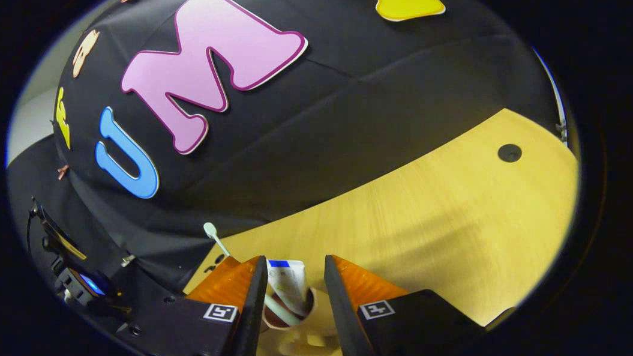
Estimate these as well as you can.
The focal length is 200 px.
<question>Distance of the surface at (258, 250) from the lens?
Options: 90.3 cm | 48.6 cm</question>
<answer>48.6 cm</answer>
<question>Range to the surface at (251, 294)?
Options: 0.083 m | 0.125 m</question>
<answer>0.083 m</answer>
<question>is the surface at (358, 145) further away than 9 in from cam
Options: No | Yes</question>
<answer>Yes</answer>
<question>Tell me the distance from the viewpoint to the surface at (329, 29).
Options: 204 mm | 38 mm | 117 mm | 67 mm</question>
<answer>204 mm</answer>
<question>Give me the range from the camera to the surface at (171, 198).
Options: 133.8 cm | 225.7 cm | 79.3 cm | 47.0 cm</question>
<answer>47.0 cm</answer>
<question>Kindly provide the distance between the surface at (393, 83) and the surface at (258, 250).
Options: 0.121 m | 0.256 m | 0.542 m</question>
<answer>0.542 m</answer>
